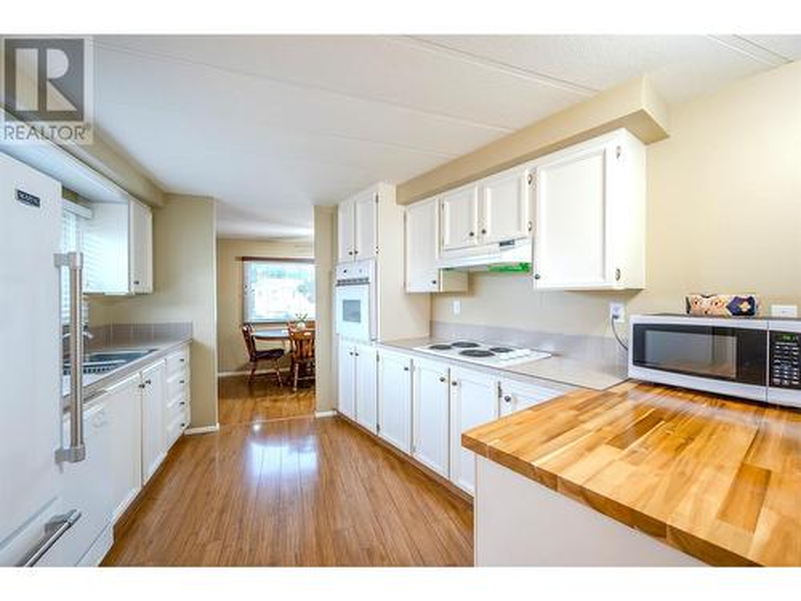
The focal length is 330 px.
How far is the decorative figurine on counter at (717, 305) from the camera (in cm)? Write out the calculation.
Opposite edges: (685, 305), (758, 306)
Actual size ~ 29.2 cm
Size in the image = sqrt((758 - 685)**2 + (306 - 305)**2) = 73 px
Depth = focal length * actual size / size in the image = 330 * 29.2 / 73 = 132.0 cm
